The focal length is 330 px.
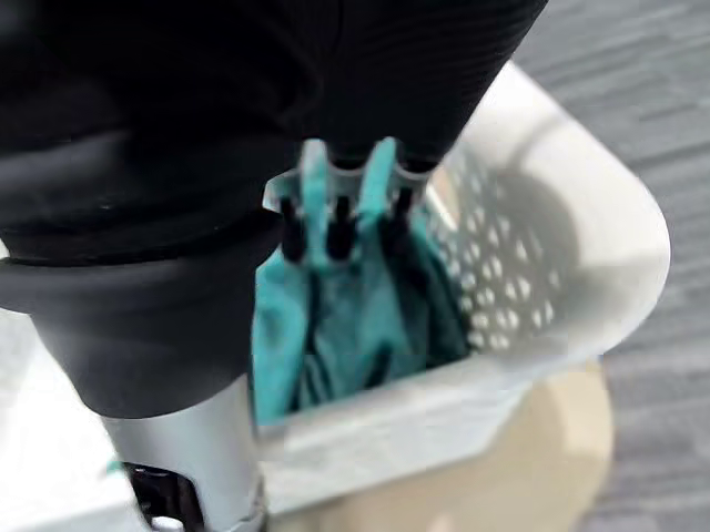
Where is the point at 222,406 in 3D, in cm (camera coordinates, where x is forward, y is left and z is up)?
(6.7, 2.4, -2.5)

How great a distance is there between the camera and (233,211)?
0.176ft

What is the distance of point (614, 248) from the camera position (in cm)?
10.6

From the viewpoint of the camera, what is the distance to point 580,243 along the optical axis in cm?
11.4

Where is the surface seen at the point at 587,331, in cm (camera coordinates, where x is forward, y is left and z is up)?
(9.7, -7.0, -1.5)

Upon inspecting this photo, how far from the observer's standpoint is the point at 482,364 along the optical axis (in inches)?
4.05

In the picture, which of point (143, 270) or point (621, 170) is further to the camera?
point (621, 170)

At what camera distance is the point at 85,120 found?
0.039 meters

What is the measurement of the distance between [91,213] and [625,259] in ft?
0.438

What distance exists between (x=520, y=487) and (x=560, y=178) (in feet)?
0.521

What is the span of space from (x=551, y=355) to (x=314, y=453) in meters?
0.082

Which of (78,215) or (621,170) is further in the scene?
(621,170)

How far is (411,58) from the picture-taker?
0.195 ft

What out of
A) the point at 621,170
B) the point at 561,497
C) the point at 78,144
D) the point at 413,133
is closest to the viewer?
the point at 78,144

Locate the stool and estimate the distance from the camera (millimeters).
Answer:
[543, 464], 185 millimeters

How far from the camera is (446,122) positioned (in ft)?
0.273

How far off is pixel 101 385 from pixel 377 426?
75 mm

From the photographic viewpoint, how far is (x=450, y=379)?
0.339ft
